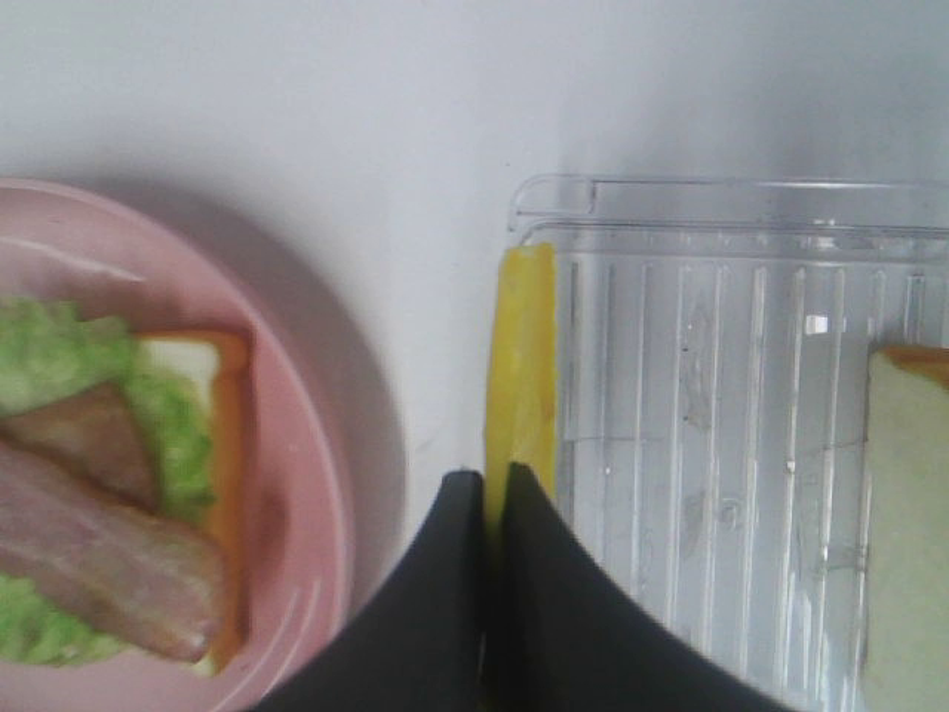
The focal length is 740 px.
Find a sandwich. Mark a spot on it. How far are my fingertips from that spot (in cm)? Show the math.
Where the fingertips would meet: at (476, 521), depth ~ 12.0 cm
Sandwich: at (123, 460), depth ~ 22.2 cm
Ahead = object depth - fingertip depth = 22.2 - 12.0 = 10.2 cm
Right of the fingertips ~ -10.5 cm
Down from the fingertips ~ 0.8 cm
Distance = sqrt(ahead**2 + right**2 + down**2) = sqrt(10.2**2 + (-10.5)**2 + 0.8**2) = 14.7 cm
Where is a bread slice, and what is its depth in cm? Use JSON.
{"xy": [908, 423], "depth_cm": 19.8}
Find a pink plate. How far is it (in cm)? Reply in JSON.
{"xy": [74, 245], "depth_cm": 24.5}
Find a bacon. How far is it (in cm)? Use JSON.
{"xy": [143, 577], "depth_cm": 22.2}
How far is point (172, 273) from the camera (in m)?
0.239
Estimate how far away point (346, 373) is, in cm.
24.7
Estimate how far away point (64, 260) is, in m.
0.248
